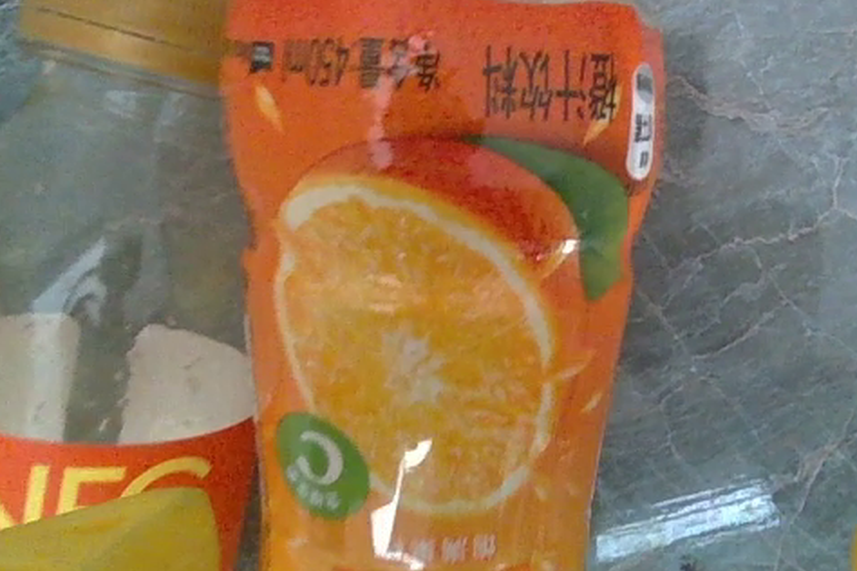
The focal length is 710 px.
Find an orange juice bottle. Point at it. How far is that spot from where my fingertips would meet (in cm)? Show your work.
Where the fingertips would meet: pixel (536, 523), depth ~ 9.3 cm
Orange juice bottle: pixel (427, 373), depth ~ 8.8 cm
Forward = object depth - fingertip depth = 8.8 - 9.3 = -0.5 cm
Right of the fingertips ~ -1.4 cm
Down from the fingertips ~ -2.1 cm
Distance = sqrt(forward**2 + right**2 + down**2) = sqrt((-0.5)**2 + (-1.4)**2 + (-2.1)**2) = 2.6 cm
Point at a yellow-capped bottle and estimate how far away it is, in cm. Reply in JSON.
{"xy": [111, 246], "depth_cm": 11.4}
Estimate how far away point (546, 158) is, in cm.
8.2
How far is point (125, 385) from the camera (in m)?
0.112
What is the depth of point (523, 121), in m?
0.080
